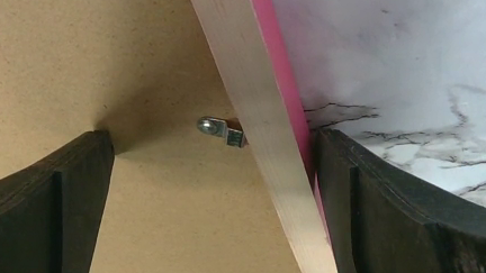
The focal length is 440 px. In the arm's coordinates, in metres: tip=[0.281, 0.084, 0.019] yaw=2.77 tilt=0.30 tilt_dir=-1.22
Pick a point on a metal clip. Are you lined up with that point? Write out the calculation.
Metal clip: pixel (208, 125)
Where the gripper would land: (212, 139)
Offset right in the picture ≈ -0.001 m
Offset up in the picture ≈ 0.007 m
Picture right, in the arm's axes = (cos(yaw), sin(yaw)) = (cos(2.77), sin(2.77)) = (-0.932, 0.363)
Picture up, in the arm's axes = (-sin(yaw), cos(yaw)) = (-0.363, -0.932)
Move = offset right × picture right + offset up × picture up = -0.001 × (-0.932, 0.363) + 0.007 × (-0.363, -0.932) = (-0.002, -0.007) m
Goal = tip + move = (0.281, 0.084) + (-0.002, -0.007) = (0.279, 0.077) m
Length of the move = √((-0.002)² + (-0.007)²) = 0.007 m
Lined up (within 0.02 m)? 0.007 < 0.02, so yes
